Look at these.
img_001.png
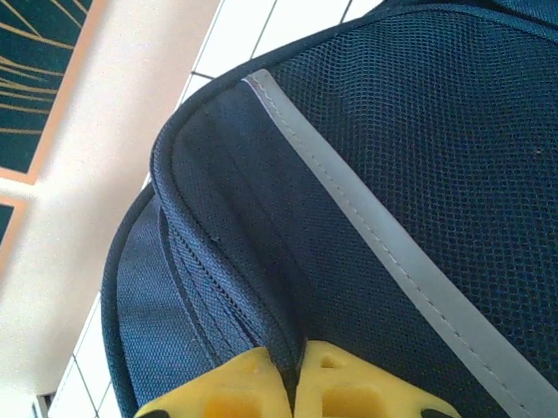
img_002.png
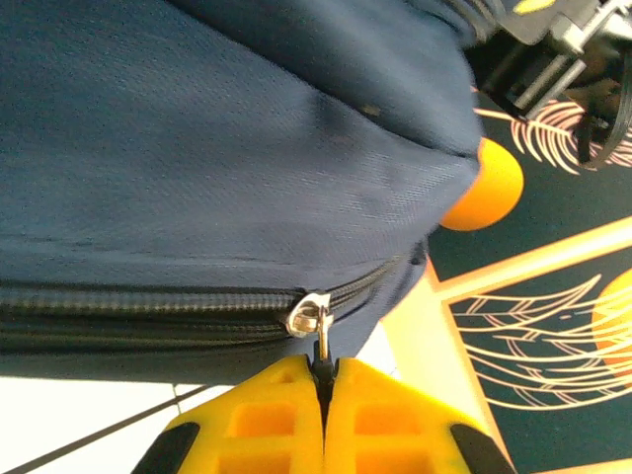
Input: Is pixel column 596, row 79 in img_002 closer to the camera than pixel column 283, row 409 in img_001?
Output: no
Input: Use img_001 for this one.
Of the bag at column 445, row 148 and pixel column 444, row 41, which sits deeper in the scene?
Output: pixel column 444, row 41
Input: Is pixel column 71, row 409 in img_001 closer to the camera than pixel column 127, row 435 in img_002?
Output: no
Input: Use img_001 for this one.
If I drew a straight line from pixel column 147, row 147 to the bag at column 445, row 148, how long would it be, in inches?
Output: 17.4 inches
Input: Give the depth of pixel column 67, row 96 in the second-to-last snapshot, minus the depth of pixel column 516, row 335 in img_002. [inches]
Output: -8.8 inches
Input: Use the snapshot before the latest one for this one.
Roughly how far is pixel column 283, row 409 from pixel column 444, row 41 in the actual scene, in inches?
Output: 6.2 inches
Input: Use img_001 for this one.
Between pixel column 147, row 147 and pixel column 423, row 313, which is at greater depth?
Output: pixel column 147, row 147
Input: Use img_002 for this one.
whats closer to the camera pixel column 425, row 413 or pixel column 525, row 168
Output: pixel column 425, row 413
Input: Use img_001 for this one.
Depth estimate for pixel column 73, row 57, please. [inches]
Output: 17.5 inches
